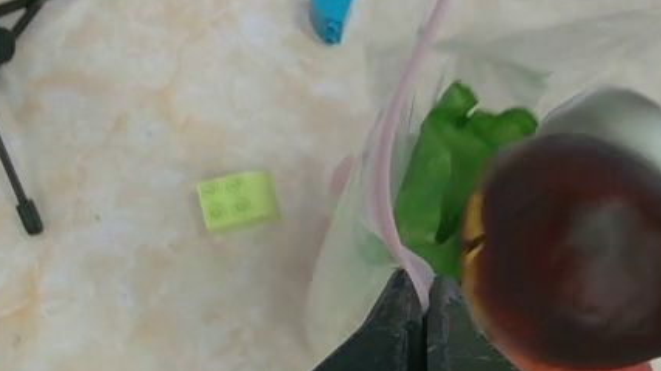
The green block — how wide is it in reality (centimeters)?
around 3.5 centimetres

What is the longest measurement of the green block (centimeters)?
around 4.9 centimetres

